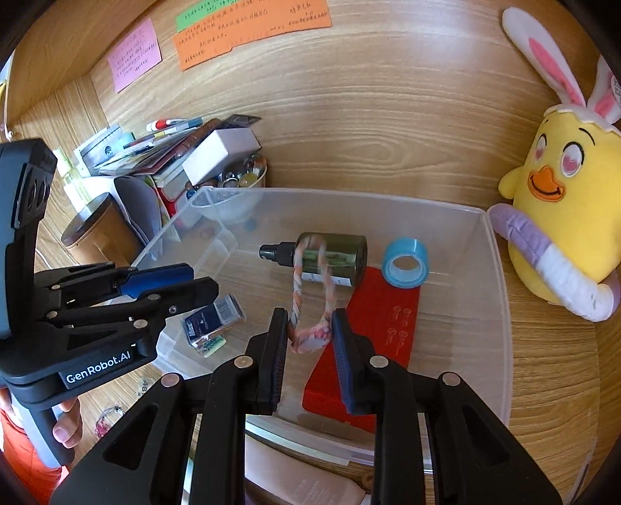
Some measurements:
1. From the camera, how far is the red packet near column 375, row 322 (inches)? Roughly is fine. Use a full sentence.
The red packet near column 375, row 322 has a depth from the camera of 6 in.
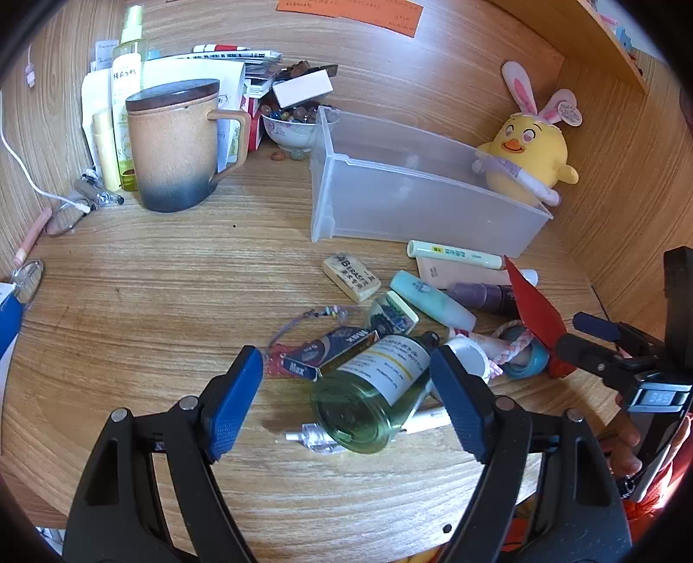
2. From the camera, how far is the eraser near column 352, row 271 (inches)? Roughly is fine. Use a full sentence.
The eraser near column 352, row 271 has a depth from the camera of 8 in.
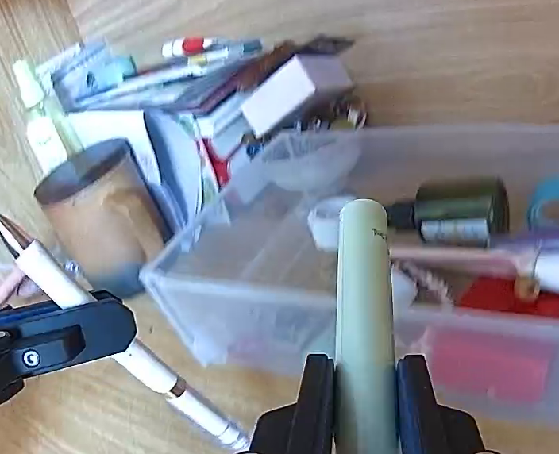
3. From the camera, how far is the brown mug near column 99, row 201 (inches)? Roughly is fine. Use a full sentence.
The brown mug near column 99, row 201 has a depth from the camera of 14 in.
